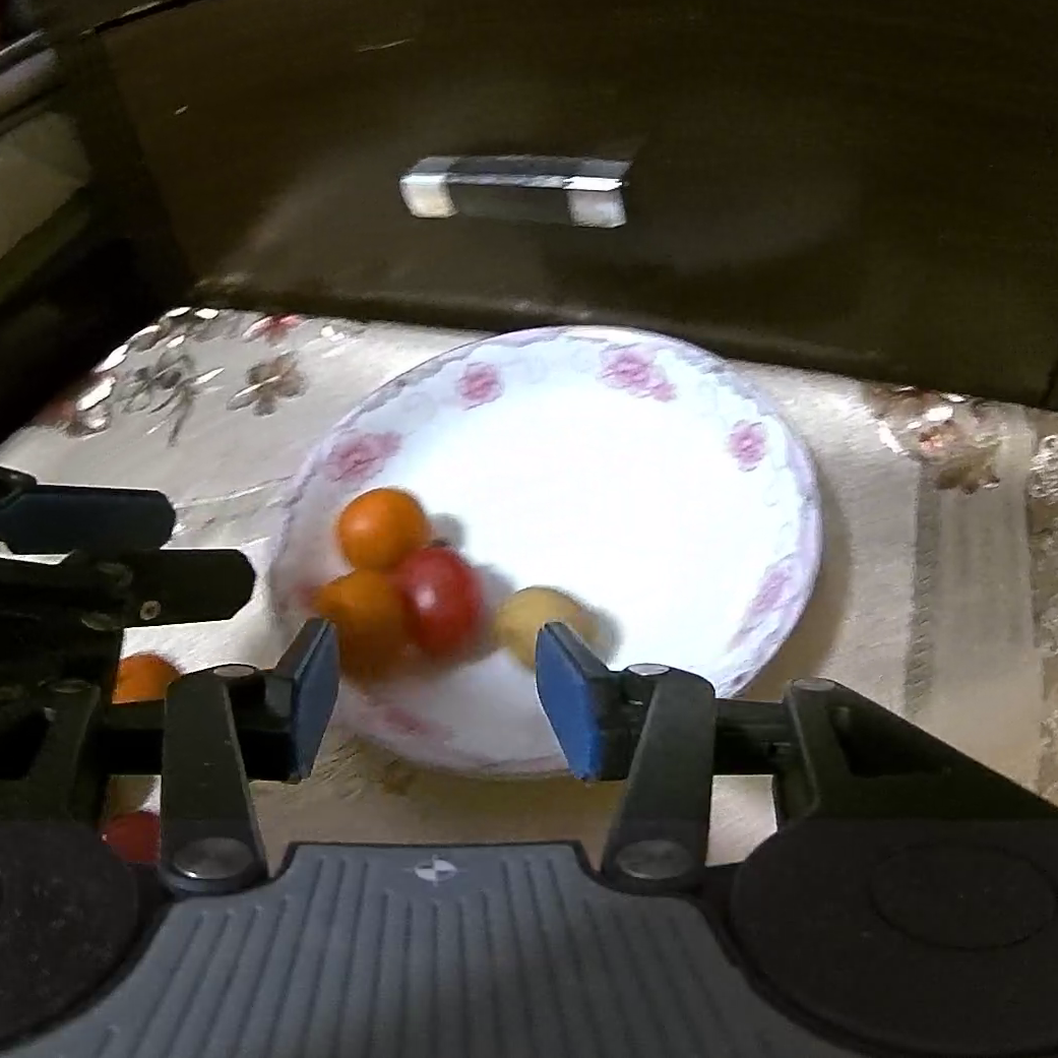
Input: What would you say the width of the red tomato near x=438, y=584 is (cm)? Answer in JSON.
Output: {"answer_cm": 2.2}
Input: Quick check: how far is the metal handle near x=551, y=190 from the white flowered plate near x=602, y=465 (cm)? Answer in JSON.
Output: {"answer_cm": 10.4}
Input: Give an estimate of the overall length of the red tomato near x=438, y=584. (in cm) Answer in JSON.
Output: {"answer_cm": 3.4}
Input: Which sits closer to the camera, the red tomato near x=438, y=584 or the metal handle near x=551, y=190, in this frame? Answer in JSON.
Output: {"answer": "red tomato"}
